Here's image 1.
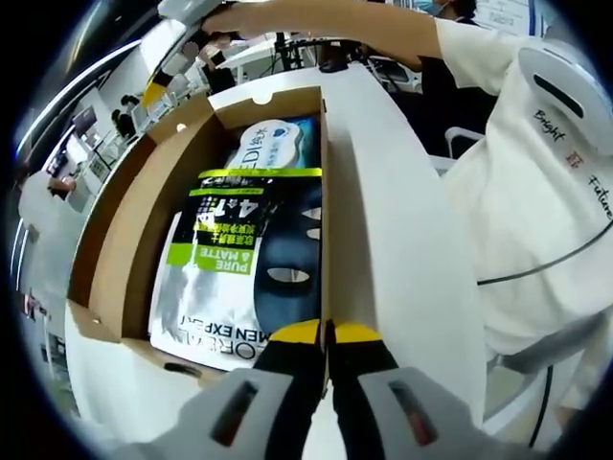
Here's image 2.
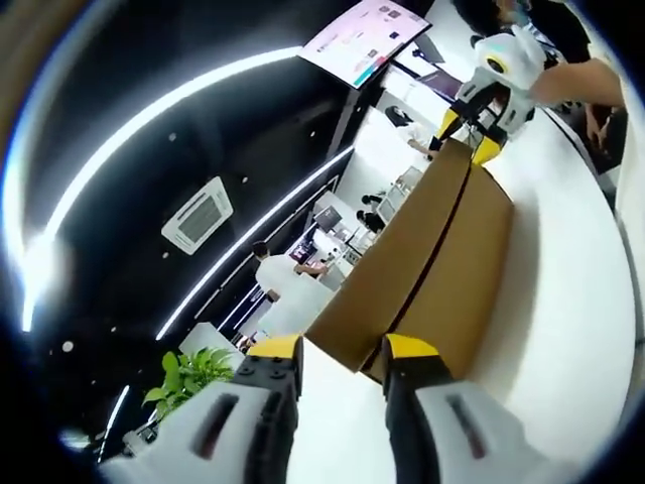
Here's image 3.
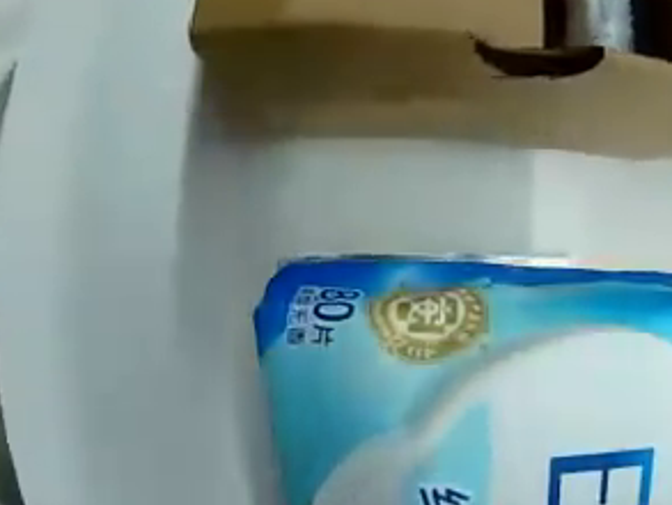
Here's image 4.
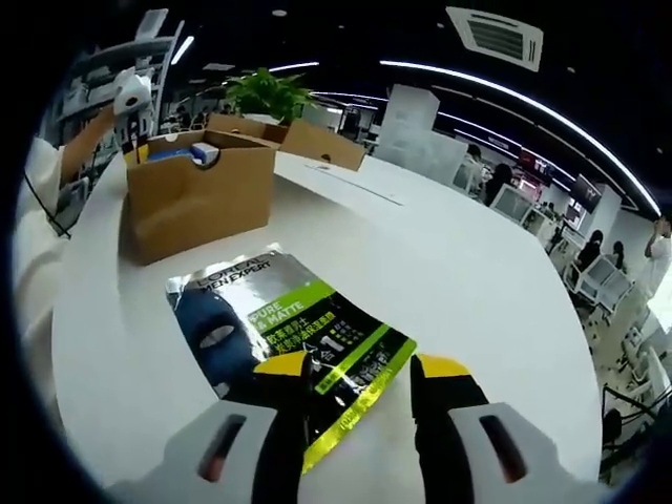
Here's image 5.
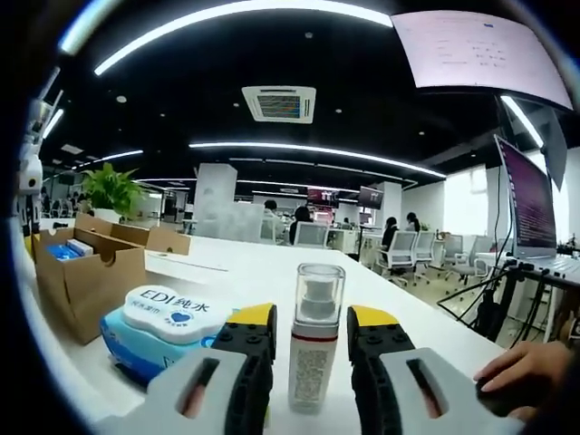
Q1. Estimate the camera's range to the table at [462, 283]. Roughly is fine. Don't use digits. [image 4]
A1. twenty-four centimetres

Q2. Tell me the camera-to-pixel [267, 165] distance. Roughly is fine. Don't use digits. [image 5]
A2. four hundred sixty-two centimetres

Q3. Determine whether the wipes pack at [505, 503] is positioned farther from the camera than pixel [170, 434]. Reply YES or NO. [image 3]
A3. NO

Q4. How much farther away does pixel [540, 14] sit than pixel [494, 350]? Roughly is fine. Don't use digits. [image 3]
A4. eleven centimetres

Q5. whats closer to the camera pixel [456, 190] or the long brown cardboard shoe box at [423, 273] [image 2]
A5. the long brown cardboard shoe box at [423, 273]

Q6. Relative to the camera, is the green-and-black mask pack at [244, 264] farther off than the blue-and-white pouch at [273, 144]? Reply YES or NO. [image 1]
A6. NO

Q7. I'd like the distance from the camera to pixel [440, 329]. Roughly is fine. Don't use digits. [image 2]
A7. fourteen centimetres

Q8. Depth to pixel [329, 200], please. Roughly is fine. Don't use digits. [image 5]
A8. three hundred forty-one centimetres

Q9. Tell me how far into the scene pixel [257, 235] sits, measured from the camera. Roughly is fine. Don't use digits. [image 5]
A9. one hundred sixteen centimetres

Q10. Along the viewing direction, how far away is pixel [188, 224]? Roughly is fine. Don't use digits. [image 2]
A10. two hundred twelve centimetres

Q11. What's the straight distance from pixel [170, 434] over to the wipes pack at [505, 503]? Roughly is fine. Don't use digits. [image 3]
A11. seventeen centimetres

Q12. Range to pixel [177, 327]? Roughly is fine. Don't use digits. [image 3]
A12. nineteen centimetres

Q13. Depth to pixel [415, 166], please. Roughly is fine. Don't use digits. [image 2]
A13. four hundred seventy-eight centimetres

